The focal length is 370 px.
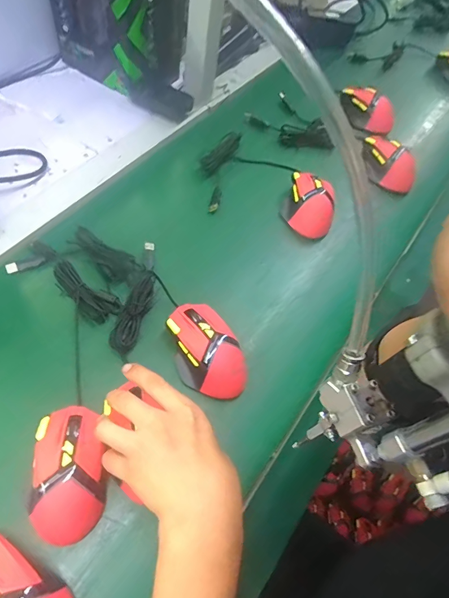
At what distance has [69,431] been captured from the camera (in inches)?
12.87

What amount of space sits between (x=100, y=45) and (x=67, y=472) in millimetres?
717

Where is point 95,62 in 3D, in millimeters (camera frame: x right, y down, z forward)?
(-244, -426, 725)

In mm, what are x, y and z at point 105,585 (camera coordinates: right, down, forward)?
(-108, 261, 294)

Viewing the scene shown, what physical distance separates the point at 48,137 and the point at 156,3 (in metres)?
0.269

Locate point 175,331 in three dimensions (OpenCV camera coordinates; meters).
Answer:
(-0.057, 0.040, 0.407)

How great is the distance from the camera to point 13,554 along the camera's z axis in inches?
10.64

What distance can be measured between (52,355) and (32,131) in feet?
1.251

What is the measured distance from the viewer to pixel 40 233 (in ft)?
1.567

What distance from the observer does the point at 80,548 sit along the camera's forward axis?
299 mm

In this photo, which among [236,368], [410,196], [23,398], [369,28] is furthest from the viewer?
[369,28]

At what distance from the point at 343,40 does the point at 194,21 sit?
22.59 inches

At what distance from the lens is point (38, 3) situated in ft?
2.206

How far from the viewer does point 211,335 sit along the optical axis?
404 millimetres

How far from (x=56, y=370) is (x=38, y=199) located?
9.81 inches

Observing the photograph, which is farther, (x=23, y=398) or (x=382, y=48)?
(x=382, y=48)

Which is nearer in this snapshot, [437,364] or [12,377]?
[437,364]

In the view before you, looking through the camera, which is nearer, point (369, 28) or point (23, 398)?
point (23, 398)

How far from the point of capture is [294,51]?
6.00 inches

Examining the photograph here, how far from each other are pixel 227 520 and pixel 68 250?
37.2cm

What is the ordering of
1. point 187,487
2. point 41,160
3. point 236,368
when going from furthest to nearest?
1. point 41,160
2. point 236,368
3. point 187,487

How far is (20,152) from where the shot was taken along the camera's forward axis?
576 millimetres

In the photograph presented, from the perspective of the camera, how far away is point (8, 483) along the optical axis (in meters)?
0.414
